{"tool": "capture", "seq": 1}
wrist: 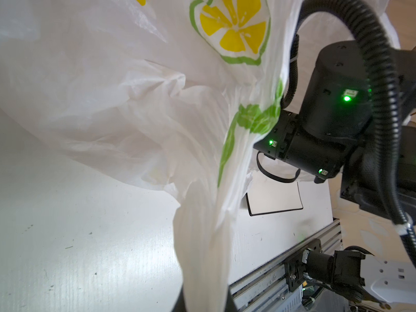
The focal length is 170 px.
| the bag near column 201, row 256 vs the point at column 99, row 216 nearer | The bag near column 201, row 256 |
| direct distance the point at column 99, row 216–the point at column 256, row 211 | 29.7cm |
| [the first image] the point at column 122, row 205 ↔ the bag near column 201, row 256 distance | 18.3cm |
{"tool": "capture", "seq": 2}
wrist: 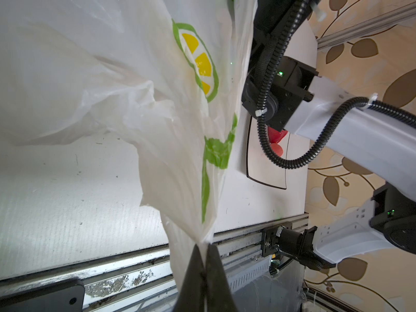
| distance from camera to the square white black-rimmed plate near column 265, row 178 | 47.3cm |
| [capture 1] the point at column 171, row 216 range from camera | 26.4cm |
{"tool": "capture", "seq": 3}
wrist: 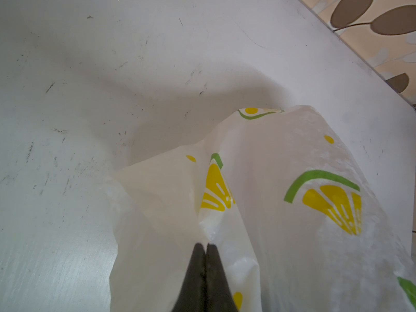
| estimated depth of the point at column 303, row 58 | 37.0cm |
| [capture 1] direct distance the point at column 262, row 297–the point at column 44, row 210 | 40.5cm |
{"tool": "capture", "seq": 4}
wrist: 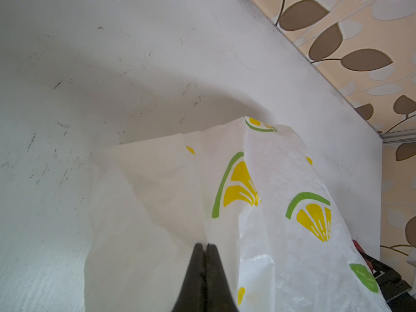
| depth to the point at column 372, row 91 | 55.2cm |
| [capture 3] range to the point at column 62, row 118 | 19.3cm |
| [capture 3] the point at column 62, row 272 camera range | 18.8cm |
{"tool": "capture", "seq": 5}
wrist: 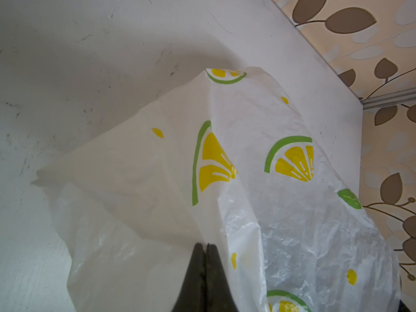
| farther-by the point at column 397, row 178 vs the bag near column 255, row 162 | 46.5cm |
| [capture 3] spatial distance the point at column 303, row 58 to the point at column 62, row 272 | 51.3cm |
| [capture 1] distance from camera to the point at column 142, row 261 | 23.2cm |
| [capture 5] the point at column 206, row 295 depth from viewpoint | 7.1cm |
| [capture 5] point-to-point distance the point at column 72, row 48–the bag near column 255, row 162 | 23.9cm |
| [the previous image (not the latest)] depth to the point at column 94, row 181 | 21.4cm |
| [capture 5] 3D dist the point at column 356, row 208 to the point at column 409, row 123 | 74.6cm |
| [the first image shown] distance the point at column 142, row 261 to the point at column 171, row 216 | 6.5cm |
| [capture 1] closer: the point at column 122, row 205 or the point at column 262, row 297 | The point at column 122, row 205 |
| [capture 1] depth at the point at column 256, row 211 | 38.1cm |
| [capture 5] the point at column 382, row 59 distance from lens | 53.8cm |
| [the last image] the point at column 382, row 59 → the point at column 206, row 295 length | 78.6cm |
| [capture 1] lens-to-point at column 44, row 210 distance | 18.0cm |
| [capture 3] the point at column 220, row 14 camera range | 28.7cm |
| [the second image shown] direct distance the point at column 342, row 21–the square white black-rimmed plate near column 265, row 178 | 71.1cm |
